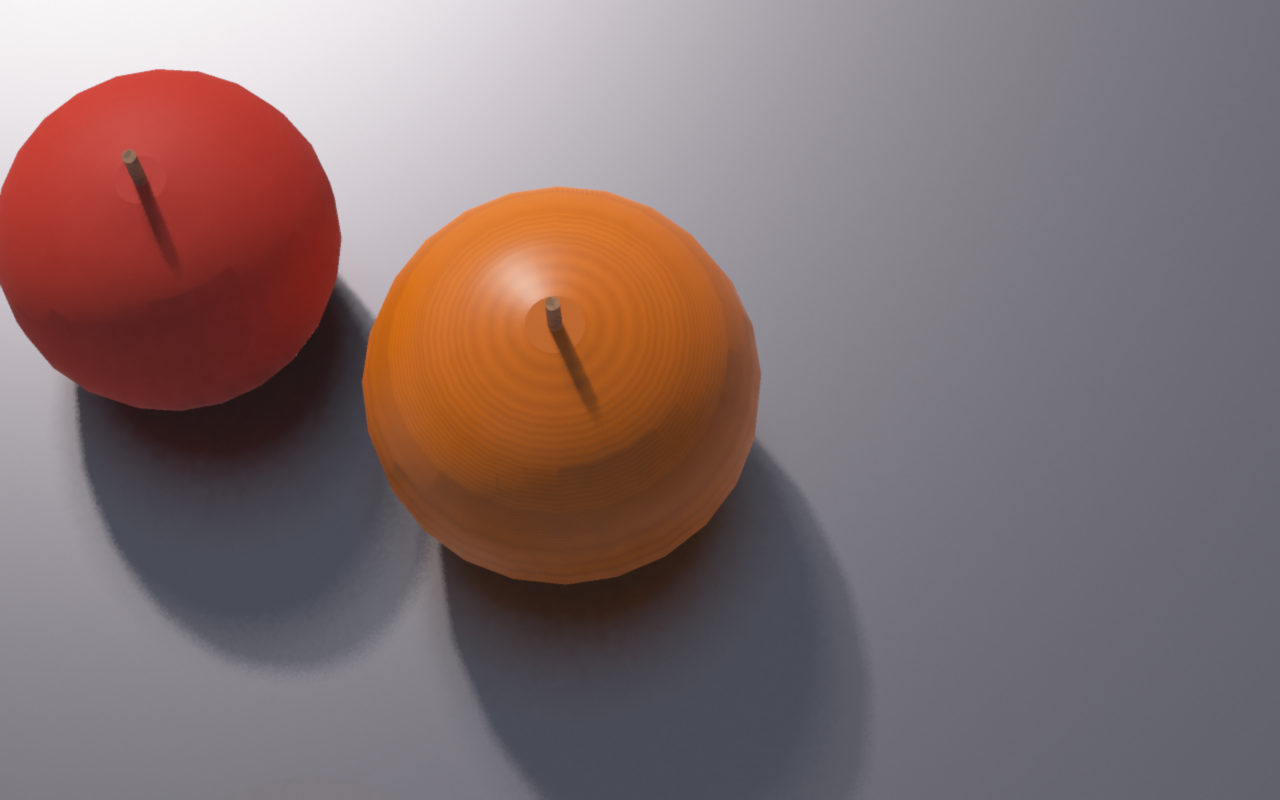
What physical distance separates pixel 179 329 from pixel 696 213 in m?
0.110

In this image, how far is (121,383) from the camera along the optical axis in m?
0.479

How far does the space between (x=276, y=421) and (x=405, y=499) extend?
0.176ft

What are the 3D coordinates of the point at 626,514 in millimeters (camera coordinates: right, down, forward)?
(-2, 19, 456)

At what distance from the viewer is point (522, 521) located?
1.493 feet

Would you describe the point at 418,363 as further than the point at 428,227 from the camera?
No

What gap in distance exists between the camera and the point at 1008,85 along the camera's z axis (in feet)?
1.750

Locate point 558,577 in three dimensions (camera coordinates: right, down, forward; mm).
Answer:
(-14, 31, 470)

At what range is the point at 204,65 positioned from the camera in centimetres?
53.7

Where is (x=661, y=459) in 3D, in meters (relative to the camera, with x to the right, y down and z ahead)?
(0.004, 0.010, 0.453)

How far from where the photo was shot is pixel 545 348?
0.449 meters

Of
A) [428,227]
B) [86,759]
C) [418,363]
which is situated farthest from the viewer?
[428,227]

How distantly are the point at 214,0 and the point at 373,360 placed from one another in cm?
11.1

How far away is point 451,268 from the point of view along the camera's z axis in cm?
45.9

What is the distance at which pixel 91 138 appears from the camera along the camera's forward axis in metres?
0.471

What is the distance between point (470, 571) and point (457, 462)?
0.055 metres

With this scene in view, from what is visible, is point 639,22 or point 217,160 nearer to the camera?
point 217,160

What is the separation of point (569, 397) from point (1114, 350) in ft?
0.406

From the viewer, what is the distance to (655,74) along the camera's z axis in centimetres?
53.5

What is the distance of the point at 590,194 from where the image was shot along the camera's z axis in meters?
0.471

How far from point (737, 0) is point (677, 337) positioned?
111 millimetres

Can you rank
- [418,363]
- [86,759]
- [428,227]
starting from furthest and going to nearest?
[428,227] > [86,759] > [418,363]
